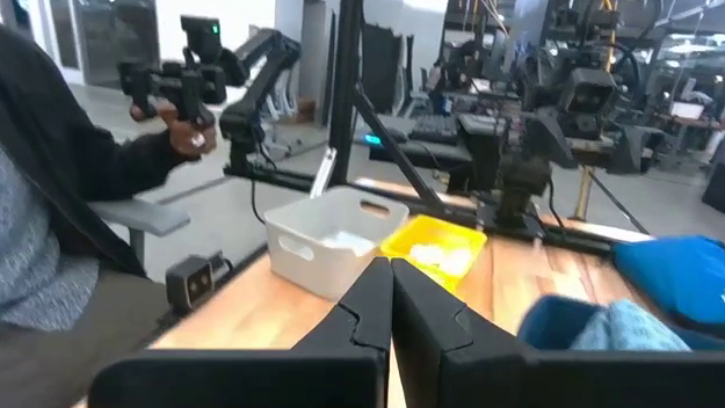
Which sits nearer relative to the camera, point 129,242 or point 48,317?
point 48,317

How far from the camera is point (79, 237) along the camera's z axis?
0.746 metres

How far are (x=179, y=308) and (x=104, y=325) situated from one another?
0.337 m

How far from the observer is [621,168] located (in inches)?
17.54

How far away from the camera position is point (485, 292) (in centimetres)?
53.0

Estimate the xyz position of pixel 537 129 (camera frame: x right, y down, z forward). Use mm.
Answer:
(214, -91, 458)

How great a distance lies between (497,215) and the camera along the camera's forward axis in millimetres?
741

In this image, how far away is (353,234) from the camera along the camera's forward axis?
637mm

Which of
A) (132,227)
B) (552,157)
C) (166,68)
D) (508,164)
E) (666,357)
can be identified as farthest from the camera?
(132,227)

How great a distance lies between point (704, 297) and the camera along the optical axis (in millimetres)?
488

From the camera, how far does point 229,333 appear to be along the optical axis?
403 mm

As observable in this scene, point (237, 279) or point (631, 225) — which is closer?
point (237, 279)

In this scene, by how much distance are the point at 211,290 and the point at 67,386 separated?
0.294 metres

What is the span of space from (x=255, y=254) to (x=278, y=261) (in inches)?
2.95

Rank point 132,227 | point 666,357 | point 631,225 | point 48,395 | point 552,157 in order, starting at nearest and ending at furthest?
point 666,357 < point 552,157 < point 48,395 < point 132,227 < point 631,225

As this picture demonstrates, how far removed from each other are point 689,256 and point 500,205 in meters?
0.291

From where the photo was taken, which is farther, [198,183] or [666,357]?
[198,183]

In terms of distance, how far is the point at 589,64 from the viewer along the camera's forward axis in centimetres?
48.7

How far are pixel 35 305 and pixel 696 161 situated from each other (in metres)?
5.770

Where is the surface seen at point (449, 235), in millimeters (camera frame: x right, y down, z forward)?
(139, 52, 603)

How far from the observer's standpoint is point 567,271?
2.018 ft

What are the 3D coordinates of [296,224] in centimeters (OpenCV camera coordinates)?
(-9.8, 3.0, 55.2)

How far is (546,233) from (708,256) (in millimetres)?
224
